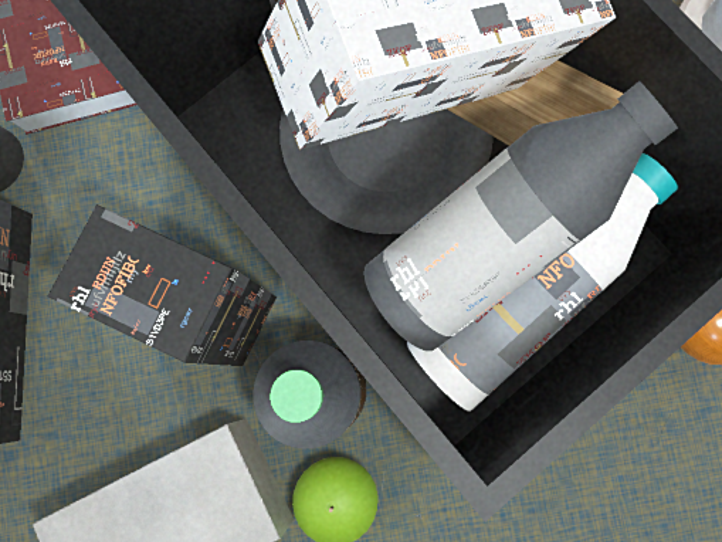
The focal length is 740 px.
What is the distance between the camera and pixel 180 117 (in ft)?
2.063

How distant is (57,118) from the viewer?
626 mm

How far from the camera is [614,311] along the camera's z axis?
55.5 centimetres

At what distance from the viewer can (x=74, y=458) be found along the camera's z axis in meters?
0.596

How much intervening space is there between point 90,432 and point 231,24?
340mm

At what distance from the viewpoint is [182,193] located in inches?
24.51

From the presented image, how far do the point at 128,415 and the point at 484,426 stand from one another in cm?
28.3

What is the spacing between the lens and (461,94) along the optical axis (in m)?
0.435

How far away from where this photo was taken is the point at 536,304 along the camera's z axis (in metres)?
0.420

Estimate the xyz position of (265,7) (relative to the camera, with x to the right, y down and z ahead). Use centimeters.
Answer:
(-7.5, -20.8, 58.2)

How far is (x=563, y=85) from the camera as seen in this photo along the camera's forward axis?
478 millimetres

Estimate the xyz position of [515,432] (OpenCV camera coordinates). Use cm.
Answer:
(9.2, 9.5, 43.4)

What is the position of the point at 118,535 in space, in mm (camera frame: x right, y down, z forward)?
(-167, 183, 517)

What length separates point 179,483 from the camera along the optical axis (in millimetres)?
520
